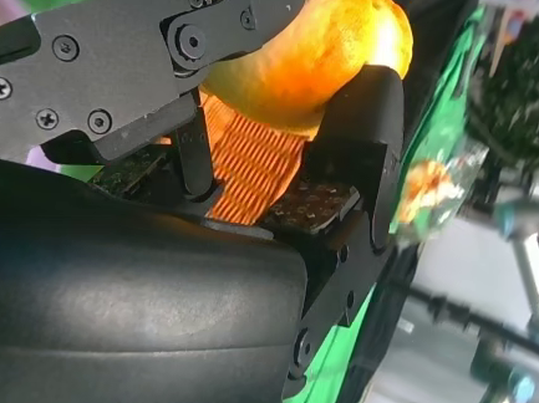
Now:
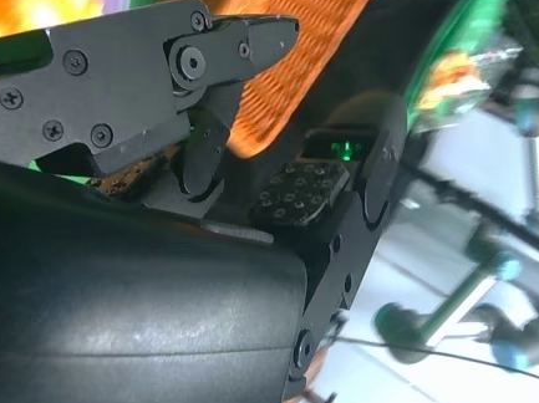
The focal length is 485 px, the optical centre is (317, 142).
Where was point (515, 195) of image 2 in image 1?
[513, 305]
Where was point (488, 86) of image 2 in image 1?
[463, 191]
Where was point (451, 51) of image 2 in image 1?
[420, 161]
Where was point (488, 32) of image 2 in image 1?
[453, 140]
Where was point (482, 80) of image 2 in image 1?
[456, 185]
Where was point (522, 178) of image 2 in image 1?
[515, 285]
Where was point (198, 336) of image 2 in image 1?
moved
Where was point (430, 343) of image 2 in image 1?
out of view
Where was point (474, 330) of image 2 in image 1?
out of view
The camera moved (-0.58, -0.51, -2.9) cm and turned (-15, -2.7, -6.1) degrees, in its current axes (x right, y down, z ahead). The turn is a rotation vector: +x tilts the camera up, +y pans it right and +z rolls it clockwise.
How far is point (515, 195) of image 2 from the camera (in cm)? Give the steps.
Same point in image 1: (513, 305)
Lens distortion: small
With the camera's turn undone = (513, 305) rotated by (15, 2.7, 6.1) degrees = (517, 194)
Disparity in x = 517 - 515 = 2 px, too small to triangulate
Depth: about 194.3 cm
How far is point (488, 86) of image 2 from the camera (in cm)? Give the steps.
Same point in image 1: (463, 191)
Lens distortion: small
With the camera's turn undone = (463, 191) rotated by (15, 2.7, 6.1) degrees = (490, 80)
Disparity in y = 80 - 86 = -6 px, too small to triangulate
Depth: about 104.3 cm
